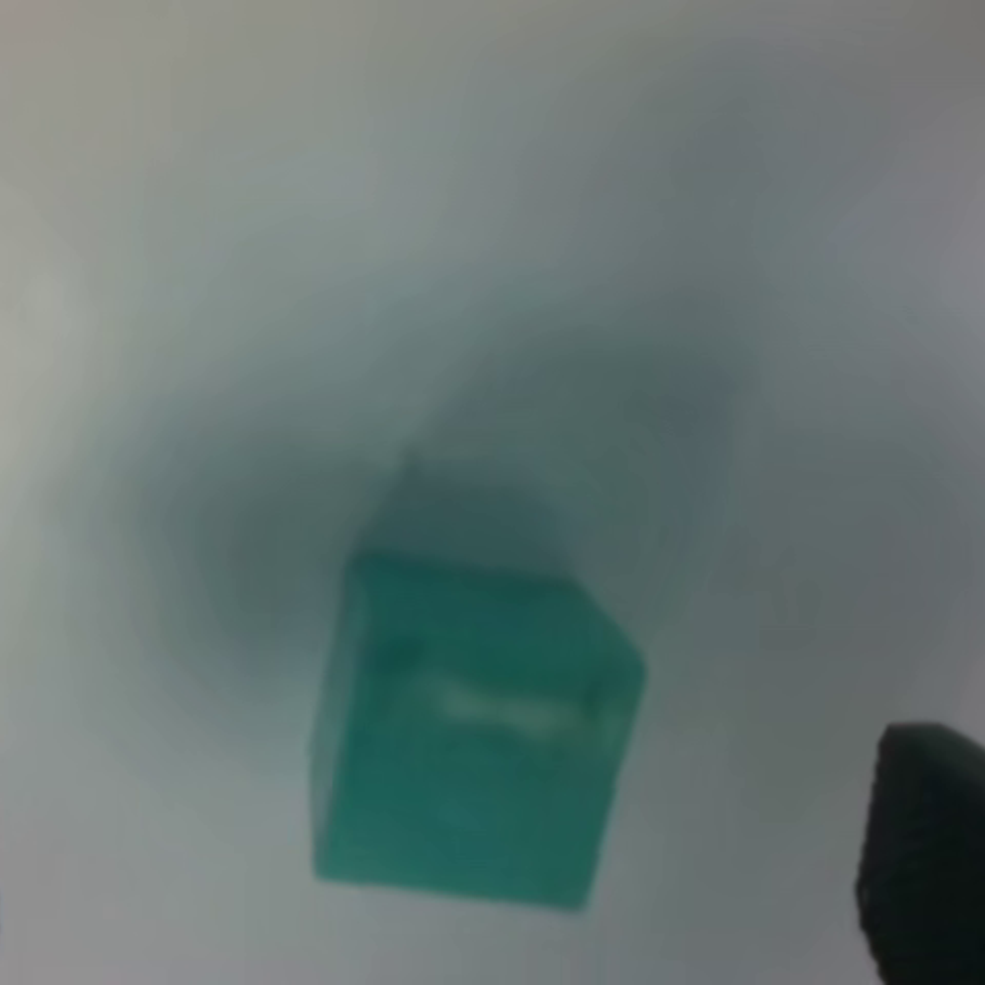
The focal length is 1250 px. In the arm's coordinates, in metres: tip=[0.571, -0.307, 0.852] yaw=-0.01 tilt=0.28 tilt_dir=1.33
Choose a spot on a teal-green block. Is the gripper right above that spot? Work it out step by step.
Teal-green block: at (473, 723)
Spot straight below the gripper: (341, 636)
Gap right in the picture ≈ 0.016 m
Gap up in the picture ≈ -0.007 m
Picture right, in the arm's axes = (cos(yaw), sin(yaw)) = (cos(-0.01), sin(-0.01)) = (1.000, -0.010)
Picture up, in the arm's axes = (-sin(yaw), cos(yaw)) = (0.010, 1.000)
Move = gap right * picture right + gap up * picture up = 0.016 * (1.000, -0.010) + (-0.007) * (0.010, 1.000) = (0.016, -0.007) m
Target = tip + move = (0.571, -0.307) + (0.016, -0.007) = (0.587, -0.314) m
Length of the move = sqrt(0.016^2 + (-0.007)^2) = 0.017 m
Lined up (within 0.02 m)? 0.017 < 0.02, so yes
